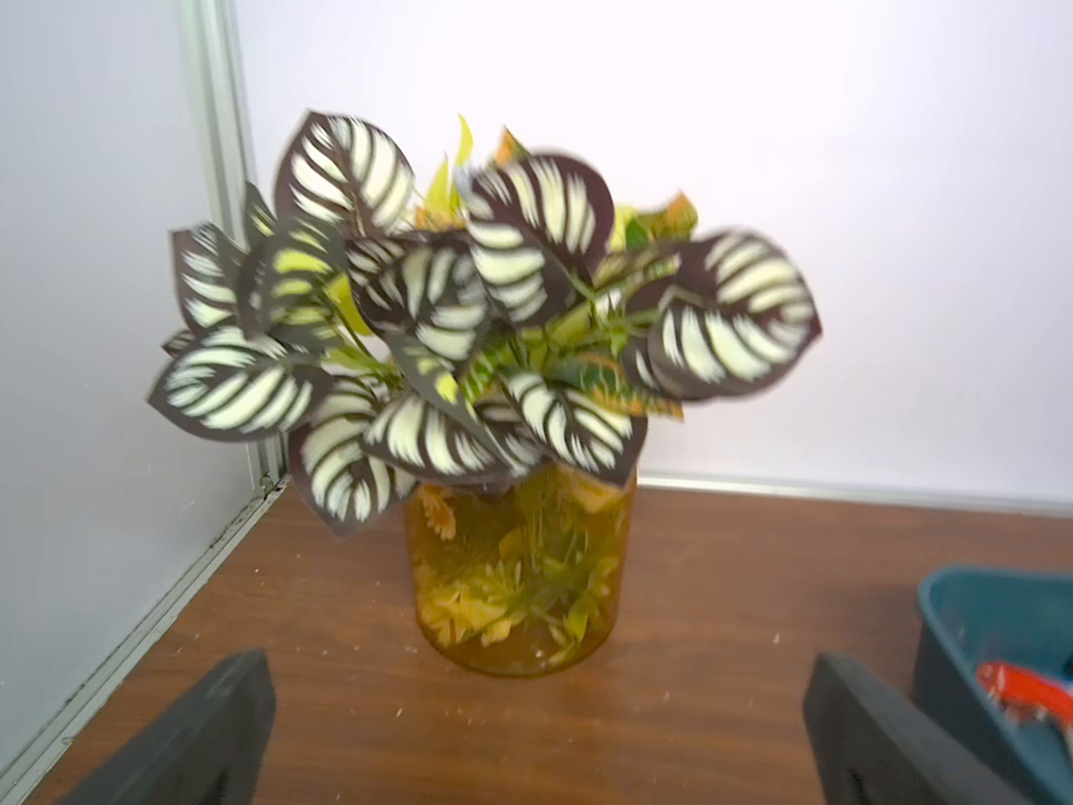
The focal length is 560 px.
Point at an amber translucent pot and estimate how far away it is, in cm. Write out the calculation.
Pixel: (517, 556)
Opposite edges: (412, 570), (623, 570)
Size in pixels = 623 − 412 = 211 px
Physical size ≈ 13.0 cm
Distance = focal length × physical size ÷ size in pixels = 560 × 13.0 ÷ 211 = 34.5 cm
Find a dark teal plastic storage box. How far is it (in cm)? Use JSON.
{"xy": [1068, 625], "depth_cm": 34.4}
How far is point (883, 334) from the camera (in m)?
0.51
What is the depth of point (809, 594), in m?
0.40
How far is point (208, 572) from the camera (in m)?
0.42
